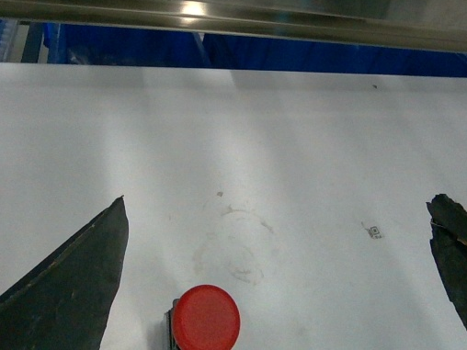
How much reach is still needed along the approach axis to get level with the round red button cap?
About 5.2 centimeters.

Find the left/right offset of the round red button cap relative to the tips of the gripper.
Left 2.9 centimeters.

